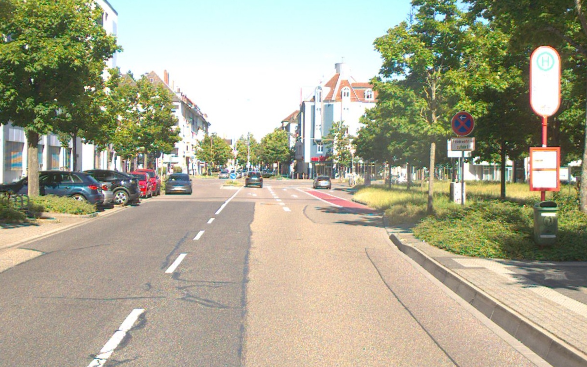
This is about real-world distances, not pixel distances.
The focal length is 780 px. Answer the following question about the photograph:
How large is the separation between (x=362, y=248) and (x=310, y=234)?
345 centimetres

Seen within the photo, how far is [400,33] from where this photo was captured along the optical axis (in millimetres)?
25376

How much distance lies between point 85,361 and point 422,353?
2.84 metres

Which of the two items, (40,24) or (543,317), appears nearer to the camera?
(543,317)

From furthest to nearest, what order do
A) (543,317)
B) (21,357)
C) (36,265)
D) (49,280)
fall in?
1. (36,265)
2. (49,280)
3. (543,317)
4. (21,357)

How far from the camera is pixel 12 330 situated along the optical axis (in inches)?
284

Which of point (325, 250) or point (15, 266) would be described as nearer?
point (15, 266)

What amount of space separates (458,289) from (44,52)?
1734 cm

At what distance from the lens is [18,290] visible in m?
9.92

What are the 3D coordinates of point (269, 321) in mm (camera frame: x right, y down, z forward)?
(-240, 1345, 8064)

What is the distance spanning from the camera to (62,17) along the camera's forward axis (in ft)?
80.3

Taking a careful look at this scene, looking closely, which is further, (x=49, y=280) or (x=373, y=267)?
(x=373, y=267)

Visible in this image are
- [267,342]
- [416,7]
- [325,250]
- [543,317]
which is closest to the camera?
[267,342]

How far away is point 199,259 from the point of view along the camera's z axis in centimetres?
1340

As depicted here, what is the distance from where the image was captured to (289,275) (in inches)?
457

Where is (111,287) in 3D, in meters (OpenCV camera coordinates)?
(-2.34, 1.27, 10.08)

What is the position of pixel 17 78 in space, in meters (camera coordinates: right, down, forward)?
(-9.61, -3.51, 27.31)

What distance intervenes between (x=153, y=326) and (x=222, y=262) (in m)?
5.49

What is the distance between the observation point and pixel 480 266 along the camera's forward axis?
1227 centimetres

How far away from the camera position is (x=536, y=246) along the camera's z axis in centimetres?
1388

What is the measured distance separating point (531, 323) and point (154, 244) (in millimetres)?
9968

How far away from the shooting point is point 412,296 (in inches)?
399

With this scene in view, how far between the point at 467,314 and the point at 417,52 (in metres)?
18.9
